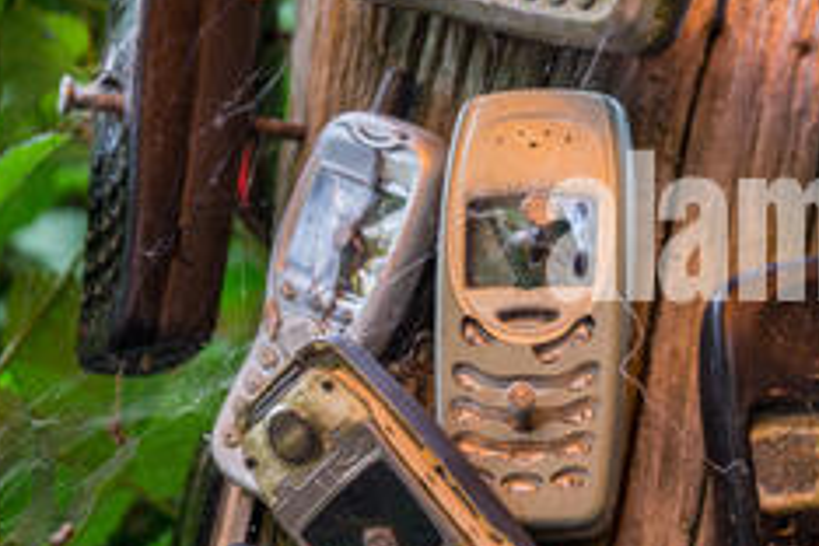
<question>In this image, is the beige mobile phone at [537, 302] narrower than 3 centimeters?</question>
<answer>No.</answer>
<question>What is the length of the beige mobile phone at [537, 302] at its widest or tallest, whichever is longer? (in centimeters) Just the number.</question>
<answer>10.6</answer>
